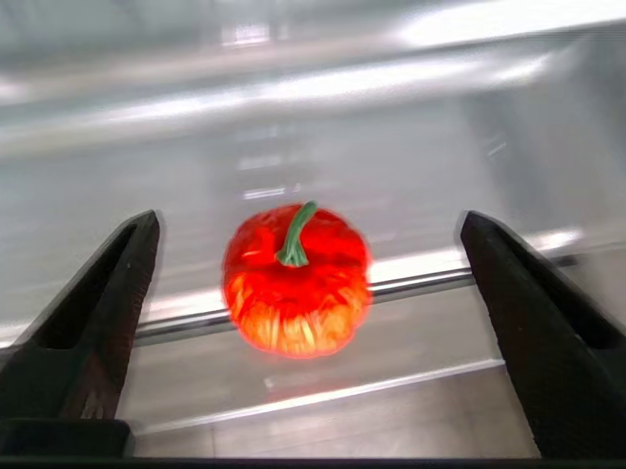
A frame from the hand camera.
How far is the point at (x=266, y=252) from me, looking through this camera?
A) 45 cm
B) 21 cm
B)
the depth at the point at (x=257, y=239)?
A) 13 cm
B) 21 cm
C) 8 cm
B)
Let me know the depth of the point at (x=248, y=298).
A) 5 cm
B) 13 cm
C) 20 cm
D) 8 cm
C)
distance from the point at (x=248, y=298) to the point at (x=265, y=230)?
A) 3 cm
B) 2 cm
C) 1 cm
A)
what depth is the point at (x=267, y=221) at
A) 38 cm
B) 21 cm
B)
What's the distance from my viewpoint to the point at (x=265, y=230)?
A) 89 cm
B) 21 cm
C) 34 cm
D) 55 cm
B)
